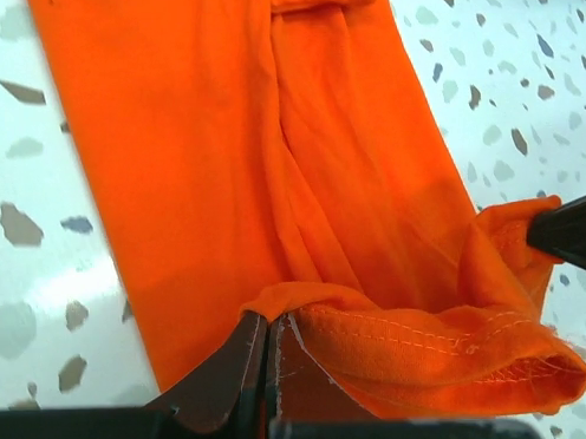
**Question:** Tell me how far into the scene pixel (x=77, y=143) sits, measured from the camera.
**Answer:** Approx. 19.9 cm

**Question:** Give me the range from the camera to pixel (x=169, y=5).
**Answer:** Approx. 22.8 cm

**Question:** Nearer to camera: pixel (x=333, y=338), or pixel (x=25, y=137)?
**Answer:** Pixel (x=333, y=338)

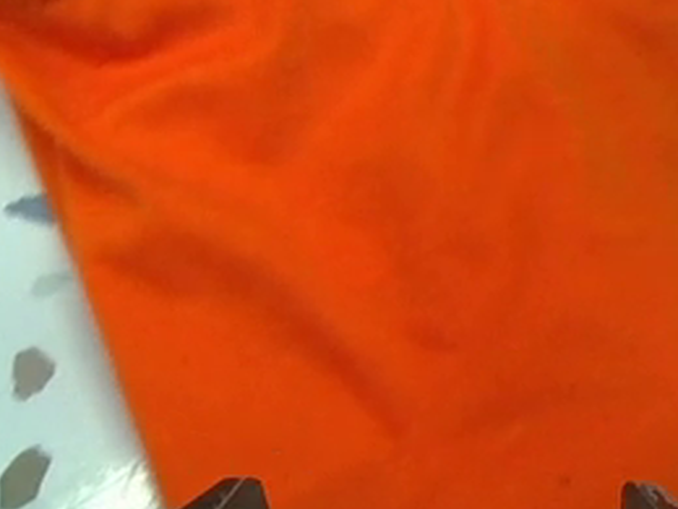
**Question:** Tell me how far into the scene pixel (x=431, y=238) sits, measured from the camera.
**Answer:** Approx. 24.2 cm

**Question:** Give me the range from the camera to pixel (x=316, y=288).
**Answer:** Approx. 23.4 cm

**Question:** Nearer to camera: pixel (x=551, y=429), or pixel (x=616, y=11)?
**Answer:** Pixel (x=551, y=429)

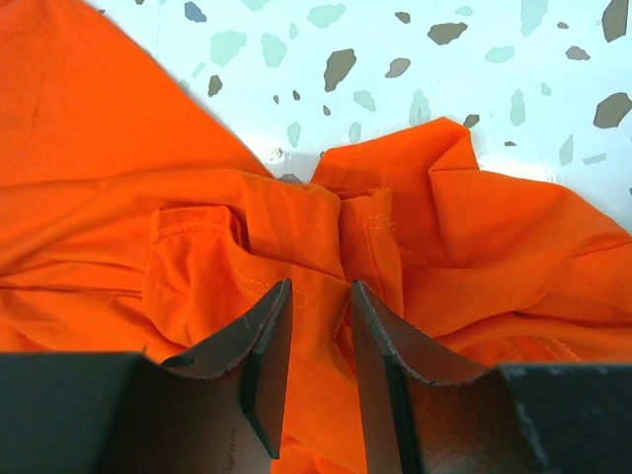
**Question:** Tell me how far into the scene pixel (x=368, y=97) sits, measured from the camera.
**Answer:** Approx. 21.2 cm

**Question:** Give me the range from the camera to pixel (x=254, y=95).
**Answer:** Approx. 22.4 cm

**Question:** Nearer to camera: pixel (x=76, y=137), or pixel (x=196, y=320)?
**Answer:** Pixel (x=196, y=320)

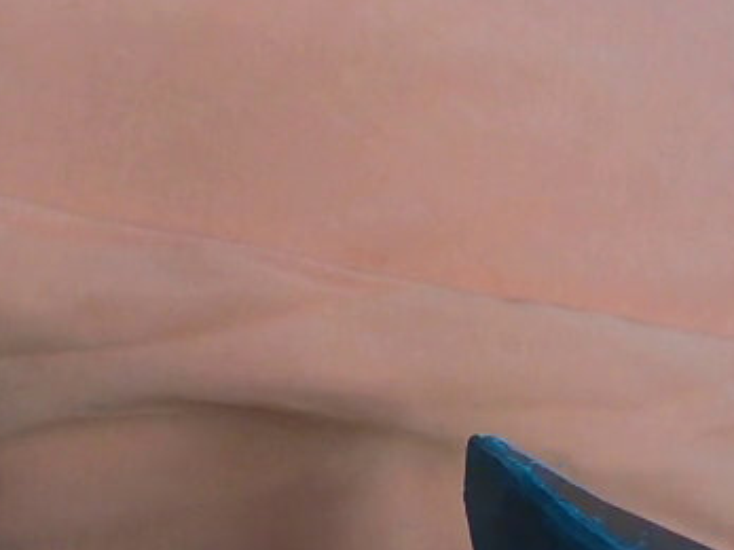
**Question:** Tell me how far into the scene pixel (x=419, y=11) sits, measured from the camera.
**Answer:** Approx. 21.4 cm

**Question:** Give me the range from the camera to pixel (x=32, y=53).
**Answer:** Approx. 16.4 cm

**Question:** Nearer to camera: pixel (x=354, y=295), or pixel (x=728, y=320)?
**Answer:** Pixel (x=354, y=295)

